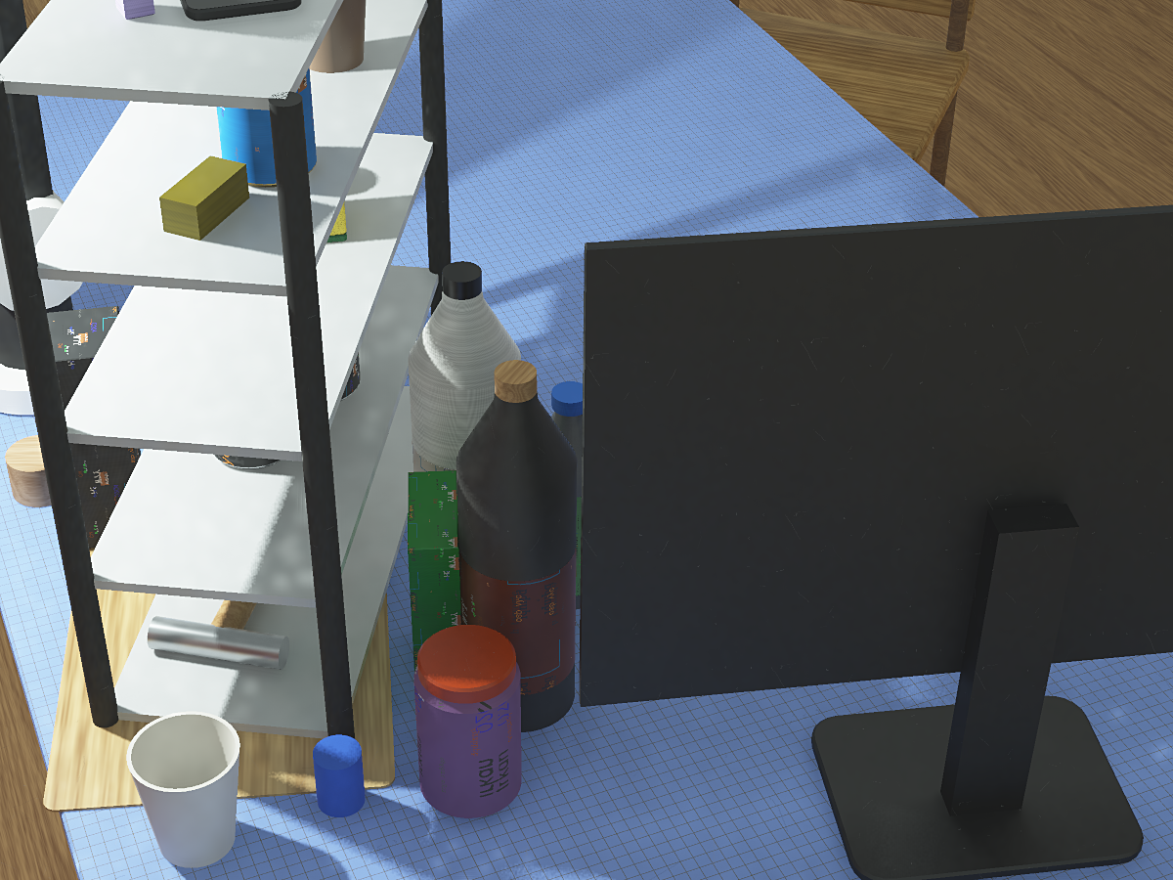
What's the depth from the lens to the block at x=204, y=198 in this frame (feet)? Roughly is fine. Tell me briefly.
About 4 ft from the camera.
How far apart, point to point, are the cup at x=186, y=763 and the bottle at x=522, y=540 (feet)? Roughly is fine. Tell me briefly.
About 1 ft apart.
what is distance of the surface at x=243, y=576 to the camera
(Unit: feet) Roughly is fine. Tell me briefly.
About 5 ft.
